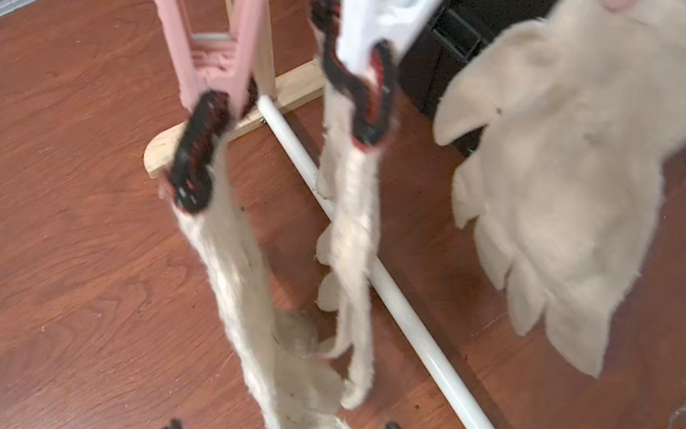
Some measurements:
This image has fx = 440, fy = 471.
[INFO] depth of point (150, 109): 38 centimetres.
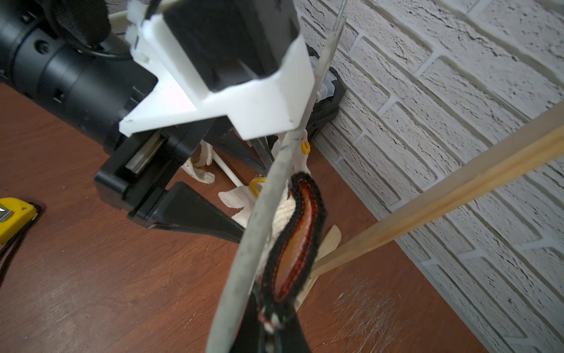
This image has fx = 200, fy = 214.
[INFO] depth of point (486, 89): 29 centimetres.
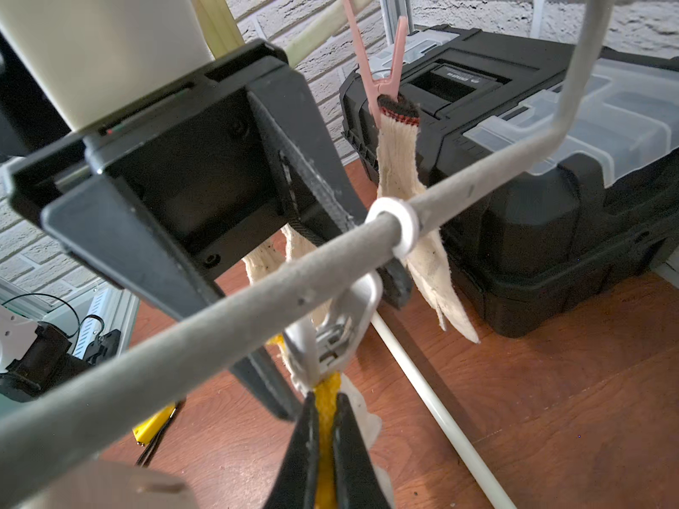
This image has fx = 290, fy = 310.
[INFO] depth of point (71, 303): 66 centimetres.
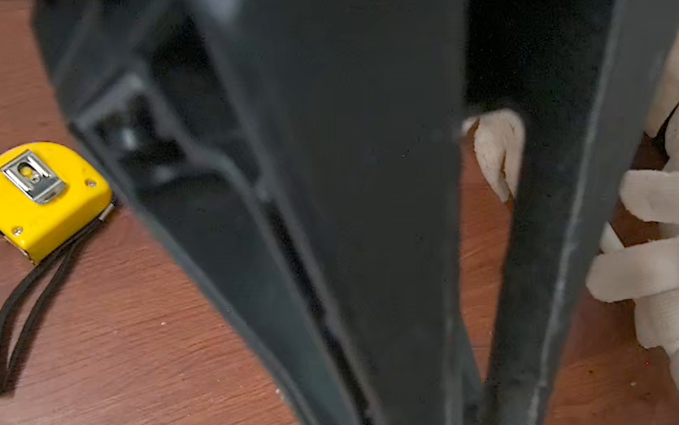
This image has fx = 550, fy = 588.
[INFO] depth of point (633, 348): 34 centimetres.
